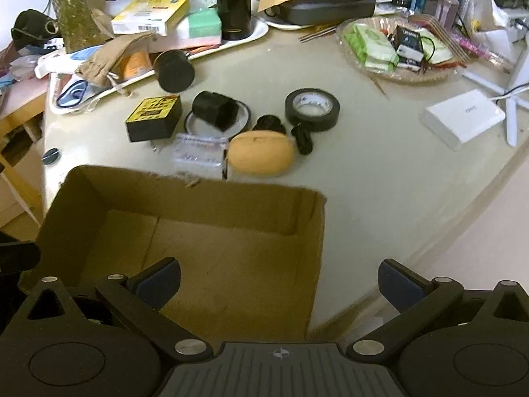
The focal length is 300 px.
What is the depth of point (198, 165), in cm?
34.2
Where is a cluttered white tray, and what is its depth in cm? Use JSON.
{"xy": [260, 28], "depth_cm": 54.2}
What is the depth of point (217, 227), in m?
0.290
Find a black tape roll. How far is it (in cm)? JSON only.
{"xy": [315, 108], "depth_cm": 41.0}
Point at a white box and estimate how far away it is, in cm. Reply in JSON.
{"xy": [458, 119], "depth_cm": 37.9}
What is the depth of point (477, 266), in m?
0.783
